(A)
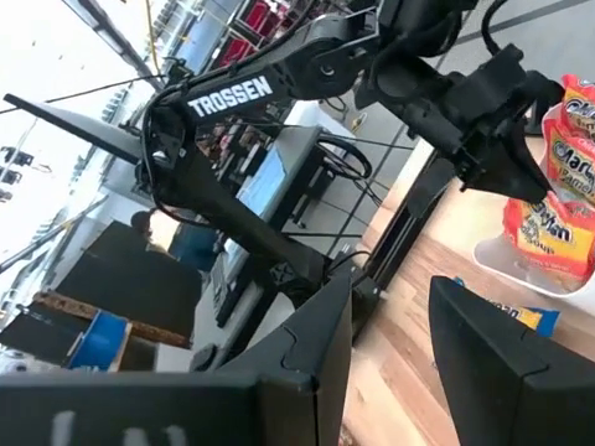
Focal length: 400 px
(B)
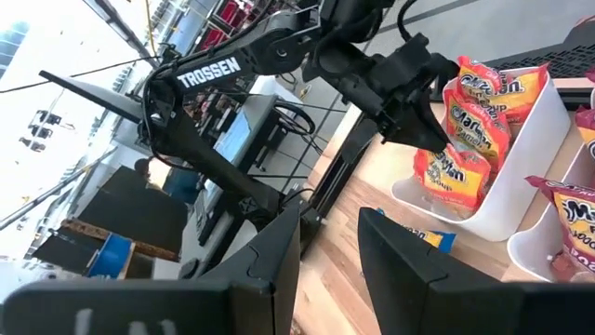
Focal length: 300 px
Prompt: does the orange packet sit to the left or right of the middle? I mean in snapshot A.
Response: right

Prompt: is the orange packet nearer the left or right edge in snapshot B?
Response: right

